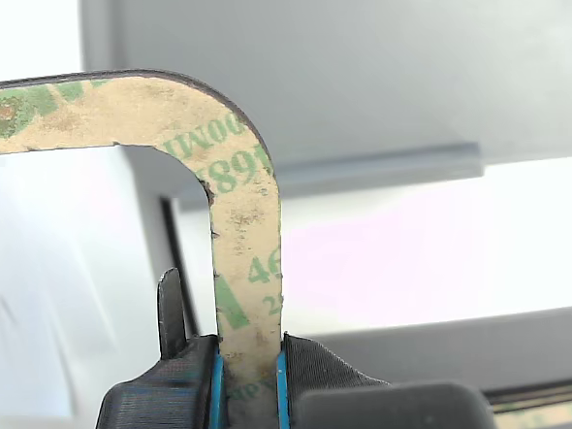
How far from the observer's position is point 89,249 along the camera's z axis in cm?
34.6

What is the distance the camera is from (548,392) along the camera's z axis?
0.28 metres

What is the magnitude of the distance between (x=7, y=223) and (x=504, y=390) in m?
0.28

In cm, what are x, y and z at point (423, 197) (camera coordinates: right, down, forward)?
(6.0, -0.8, 28.7)

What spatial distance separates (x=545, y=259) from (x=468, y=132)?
6.7 cm

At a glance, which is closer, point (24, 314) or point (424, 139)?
point (424, 139)

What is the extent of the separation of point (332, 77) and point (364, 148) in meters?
0.03

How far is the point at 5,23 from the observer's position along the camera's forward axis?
0.31 metres

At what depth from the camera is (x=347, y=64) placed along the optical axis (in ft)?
0.92

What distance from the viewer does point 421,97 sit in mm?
277

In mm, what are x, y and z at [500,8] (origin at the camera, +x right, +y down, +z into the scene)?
(92, -89, 259)

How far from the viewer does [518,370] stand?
29.4 centimetres

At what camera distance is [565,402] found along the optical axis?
0.27 m

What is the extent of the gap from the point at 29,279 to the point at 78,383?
0.227 ft

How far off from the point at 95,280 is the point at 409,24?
0.21 metres

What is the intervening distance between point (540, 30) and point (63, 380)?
1.067 feet

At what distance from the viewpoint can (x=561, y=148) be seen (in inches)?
10.50

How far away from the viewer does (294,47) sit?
0.28 m

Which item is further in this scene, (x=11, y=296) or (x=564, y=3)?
(x=11, y=296)

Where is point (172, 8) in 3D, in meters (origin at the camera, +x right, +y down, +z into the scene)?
(-0.053, -0.096, 0.292)

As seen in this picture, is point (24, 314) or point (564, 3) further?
point (24, 314)
